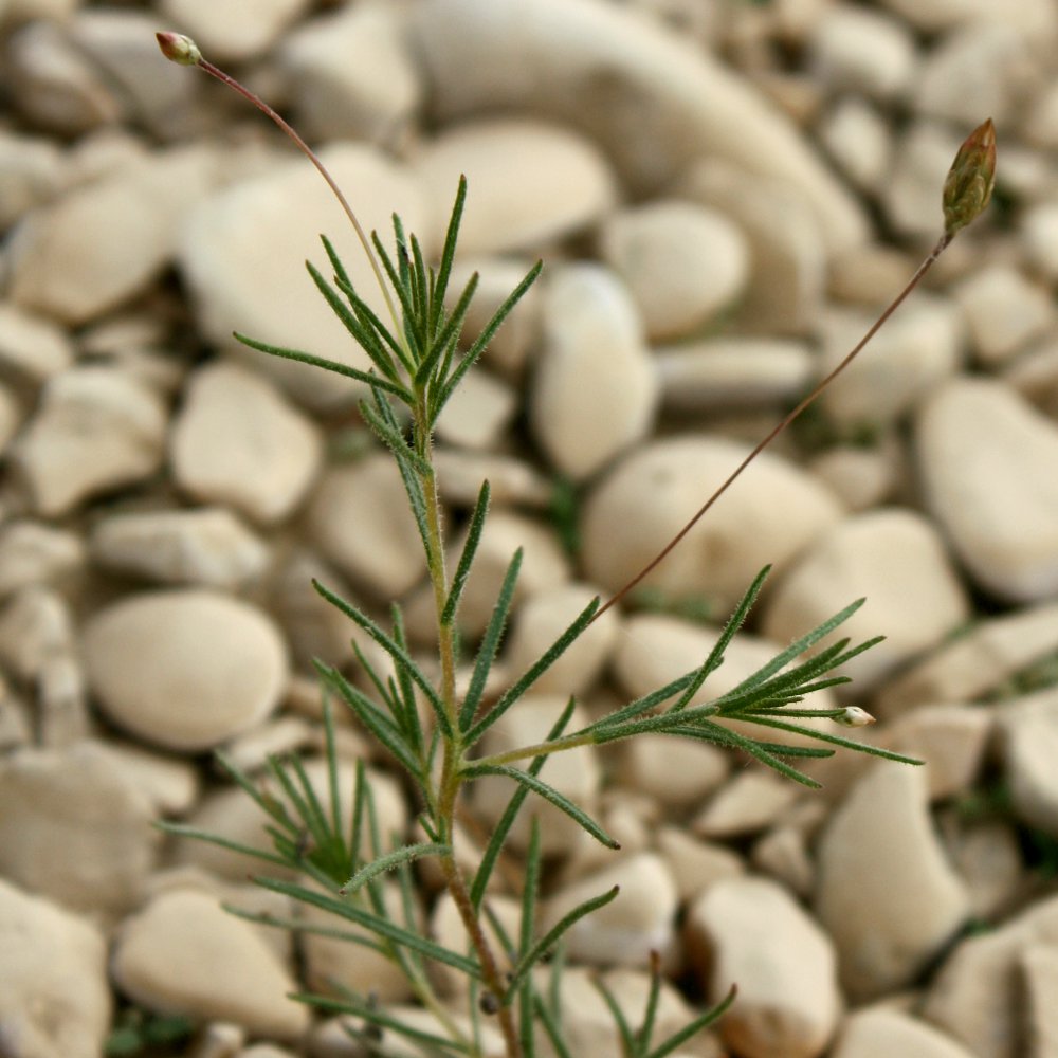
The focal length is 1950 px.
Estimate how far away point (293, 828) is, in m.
0.319
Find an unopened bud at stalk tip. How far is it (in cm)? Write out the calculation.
Location: (970, 179)
Opposite edges: (951, 235), (989, 117)
Span in pixels = √((989 - 951)² + (235 - 117)²) = 124 px
Actual span ≈ 1.4 cm
Depth = focal length × actual span / span in pixels = 1950 × 1.4 / 124 = 22.0 cm
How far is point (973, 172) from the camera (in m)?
0.221
